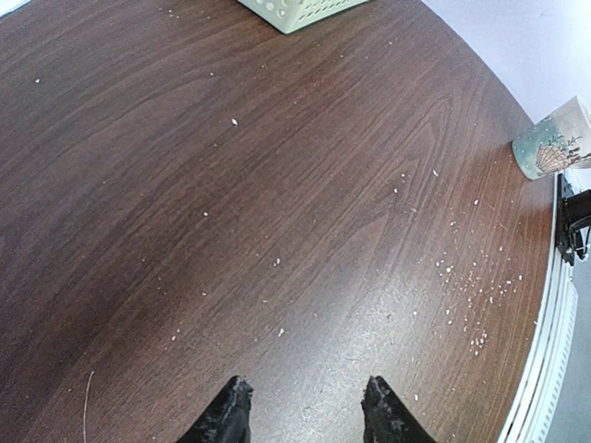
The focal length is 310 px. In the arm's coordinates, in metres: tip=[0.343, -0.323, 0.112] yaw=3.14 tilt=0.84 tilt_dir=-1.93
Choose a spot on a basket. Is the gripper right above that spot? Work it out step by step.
Basket: at (288, 16)
Where the gripper would land: (248, 365)
Offset right in the picture ≈ 0.007 m
Offset up in the picture ≈ 0.305 m
Picture right, in the arm's axes = (cos(yaw), sin(yaw)) = (cos(3.14), sin(3.14)) = (-1.000, 0.002)
Picture up, in the arm's axes = (-sin(yaw), cos(yaw)) = (-0.002, -1.000)
Move = offset right × picture right + offset up × picture up = 0.007 × (-1.000, 0.002) + 0.305 × (-0.002, -1.000) = (-0.008, -0.305) m
Goal = tip + move = (0.343, -0.323) + (-0.008, -0.305) = (0.335, -0.628) m
Distance to move = √((-0.008)² + (-0.305)²) = 0.305 m
Lined up (within 0.02 m)? 0.305 ≥ 0.02, so no
